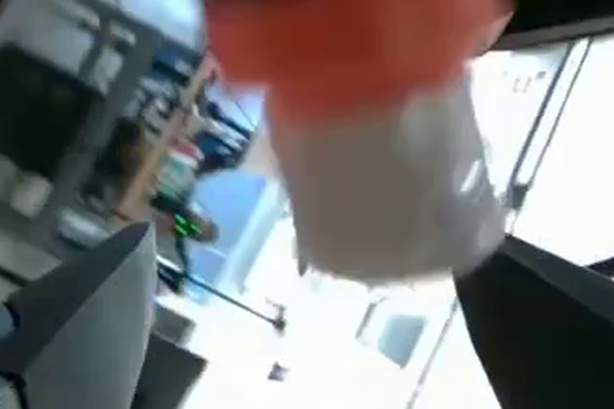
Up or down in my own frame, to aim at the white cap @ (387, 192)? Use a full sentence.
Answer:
To point right at the white cap @ (387, 192), the image-frame shift for the gripper is up.
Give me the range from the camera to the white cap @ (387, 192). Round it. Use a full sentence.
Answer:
Along the camera's viewing axis, the white cap @ (387, 192) is 7 cm out.
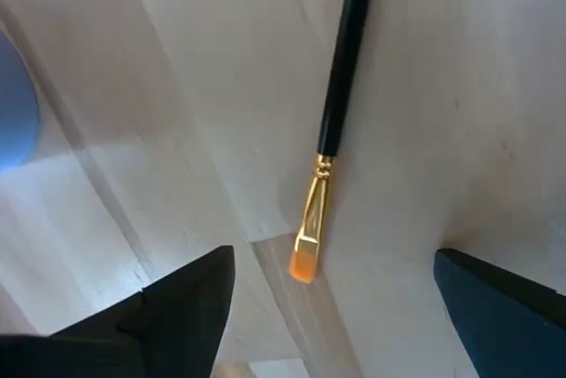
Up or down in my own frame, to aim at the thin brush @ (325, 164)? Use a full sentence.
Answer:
To point right at the thin brush @ (325, 164), the image-frame shift for the gripper is up.
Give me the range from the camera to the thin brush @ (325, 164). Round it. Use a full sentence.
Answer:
Along the camera's viewing axis, the thin brush @ (325, 164) is 10 cm out.
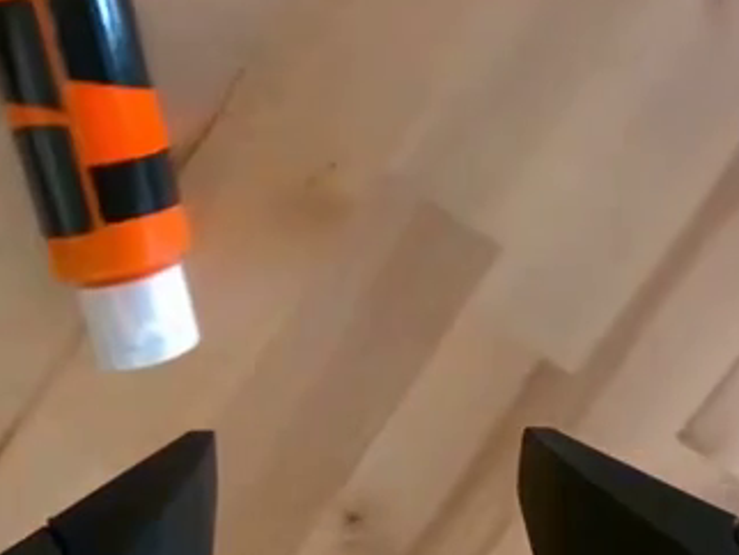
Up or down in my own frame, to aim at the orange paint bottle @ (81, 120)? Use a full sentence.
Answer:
To point right at the orange paint bottle @ (81, 120), the image-frame shift for the gripper is up.
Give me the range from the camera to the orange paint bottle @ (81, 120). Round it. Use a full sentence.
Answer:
Along the camera's viewing axis, the orange paint bottle @ (81, 120) is 16 cm out.
